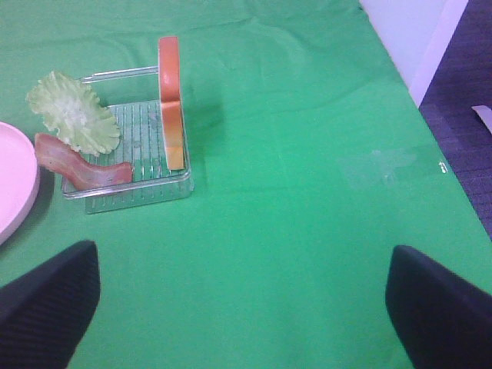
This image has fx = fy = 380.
lateral correction for the lettuce seen at (67, 103): left
remaining end effector advance to the plate seen at (19, 171) (cm): 32.1
required lateral move for the plate seen at (19, 171): left
